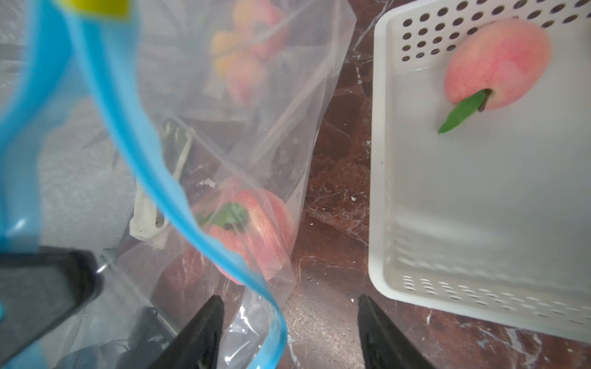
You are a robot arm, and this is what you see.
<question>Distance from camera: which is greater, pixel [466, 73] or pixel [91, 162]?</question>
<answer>pixel [91, 162]</answer>
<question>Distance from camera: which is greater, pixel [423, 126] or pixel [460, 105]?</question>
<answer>pixel [423, 126]</answer>
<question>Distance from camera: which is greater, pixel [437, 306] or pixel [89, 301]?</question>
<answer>pixel [437, 306]</answer>
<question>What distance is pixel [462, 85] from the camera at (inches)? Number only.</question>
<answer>7.9</answer>
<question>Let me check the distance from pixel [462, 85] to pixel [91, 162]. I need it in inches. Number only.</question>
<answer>26.0</answer>
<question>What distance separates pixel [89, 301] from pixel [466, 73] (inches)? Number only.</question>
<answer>11.6</answer>
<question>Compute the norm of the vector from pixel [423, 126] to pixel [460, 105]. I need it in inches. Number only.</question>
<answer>1.6</answer>
